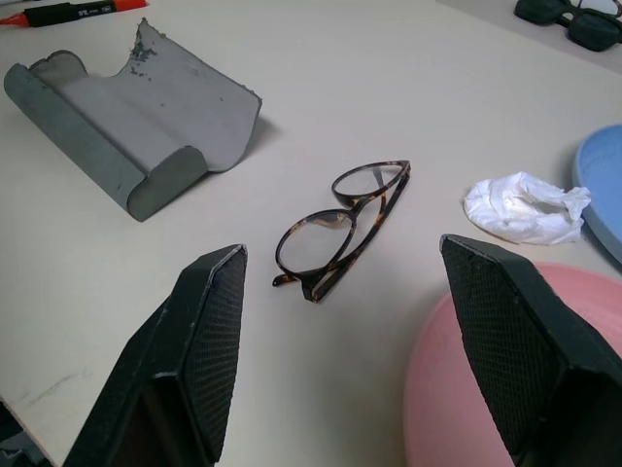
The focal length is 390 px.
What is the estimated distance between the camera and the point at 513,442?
0.068 metres

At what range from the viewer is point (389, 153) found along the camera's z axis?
30.0 centimetres

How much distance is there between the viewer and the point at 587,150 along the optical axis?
0.299m

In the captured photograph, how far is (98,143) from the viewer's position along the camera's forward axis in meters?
0.233

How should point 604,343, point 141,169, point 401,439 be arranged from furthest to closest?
point 141,169
point 401,439
point 604,343

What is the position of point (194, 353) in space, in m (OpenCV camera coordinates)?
(-0.019, 0.020, 0.063)

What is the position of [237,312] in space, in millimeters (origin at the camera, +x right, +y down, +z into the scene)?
(-17, 19, 91)

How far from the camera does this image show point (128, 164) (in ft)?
0.736

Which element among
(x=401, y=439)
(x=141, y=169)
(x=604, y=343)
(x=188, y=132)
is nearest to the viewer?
(x=604, y=343)

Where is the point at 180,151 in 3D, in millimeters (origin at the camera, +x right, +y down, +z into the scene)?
(-77, -49, 232)

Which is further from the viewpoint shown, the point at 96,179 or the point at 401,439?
the point at 96,179

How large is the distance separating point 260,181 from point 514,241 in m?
0.176

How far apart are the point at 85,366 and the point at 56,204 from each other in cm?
10.9

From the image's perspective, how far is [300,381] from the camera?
18.7 centimetres

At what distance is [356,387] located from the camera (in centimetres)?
18.7

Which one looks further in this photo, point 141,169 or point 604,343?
point 141,169

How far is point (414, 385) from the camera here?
0.189 meters

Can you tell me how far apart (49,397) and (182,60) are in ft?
0.800

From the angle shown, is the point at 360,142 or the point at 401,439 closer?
the point at 401,439

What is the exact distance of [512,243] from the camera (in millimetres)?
258

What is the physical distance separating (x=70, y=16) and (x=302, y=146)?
284 mm

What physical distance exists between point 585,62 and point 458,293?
51.1 cm

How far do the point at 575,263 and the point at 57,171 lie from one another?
0.346 meters
